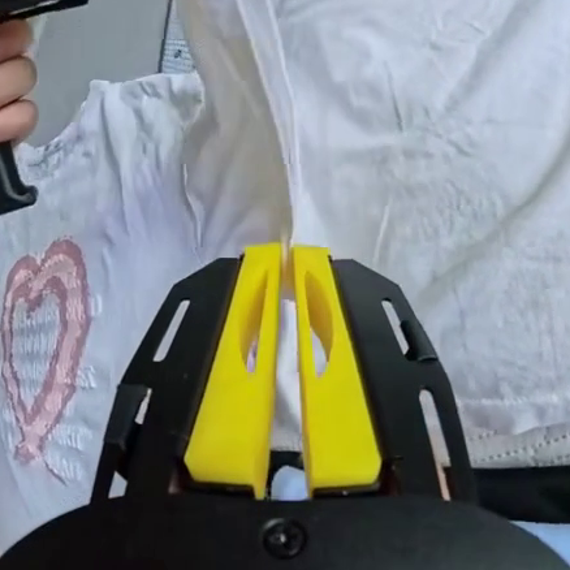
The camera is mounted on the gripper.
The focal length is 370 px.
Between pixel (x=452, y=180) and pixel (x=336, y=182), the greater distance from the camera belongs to pixel (x=336, y=182).
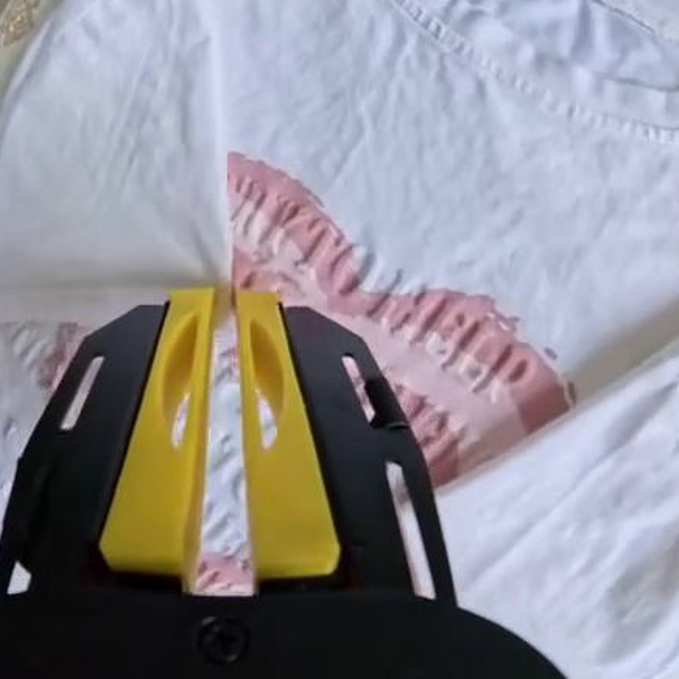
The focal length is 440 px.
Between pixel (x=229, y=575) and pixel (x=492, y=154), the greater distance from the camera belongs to pixel (x=229, y=575).
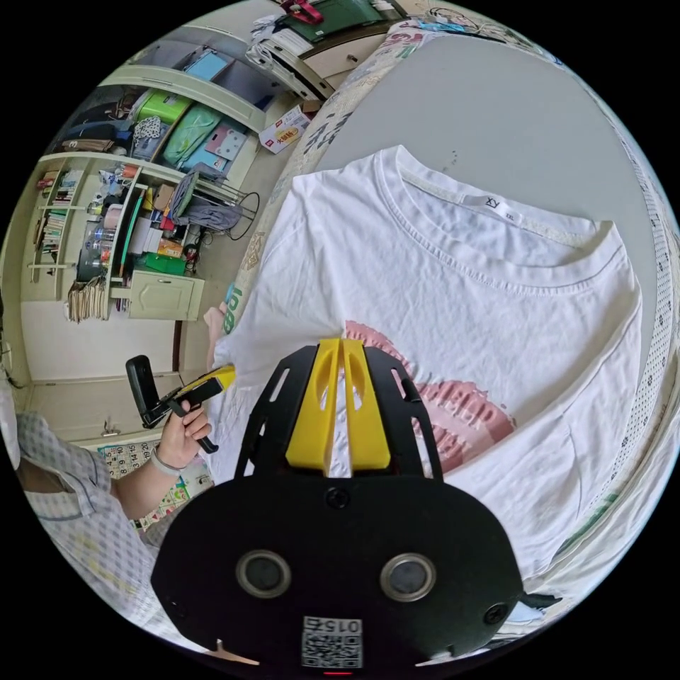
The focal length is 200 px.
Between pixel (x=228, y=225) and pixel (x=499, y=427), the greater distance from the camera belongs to pixel (x=228, y=225).
